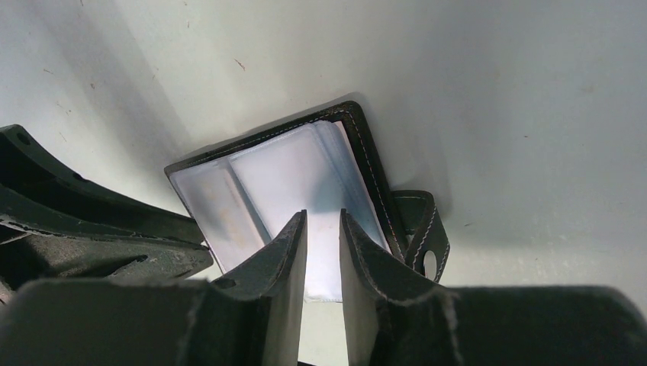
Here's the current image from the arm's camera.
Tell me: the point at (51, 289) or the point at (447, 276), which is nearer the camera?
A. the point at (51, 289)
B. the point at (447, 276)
A.
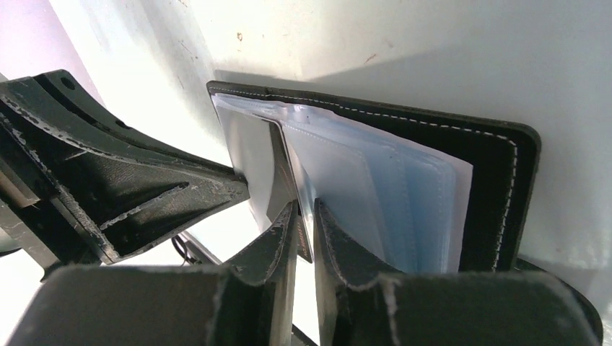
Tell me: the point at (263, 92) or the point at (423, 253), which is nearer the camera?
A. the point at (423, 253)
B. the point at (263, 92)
A.
